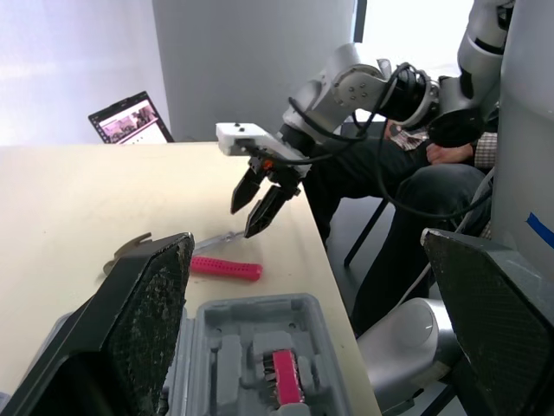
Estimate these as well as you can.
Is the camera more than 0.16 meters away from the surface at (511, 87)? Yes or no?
yes
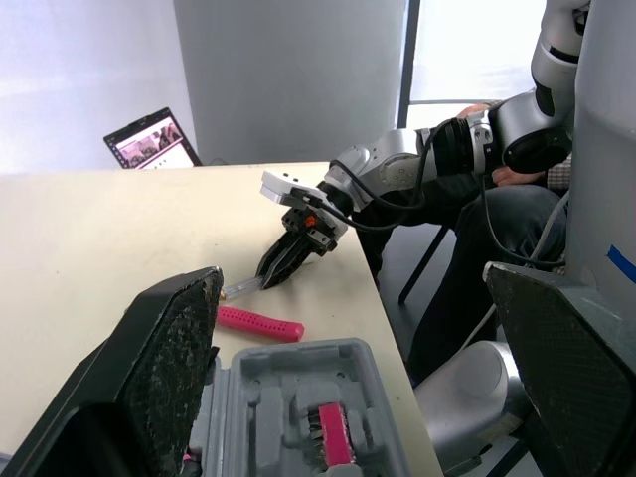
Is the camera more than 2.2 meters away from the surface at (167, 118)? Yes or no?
no
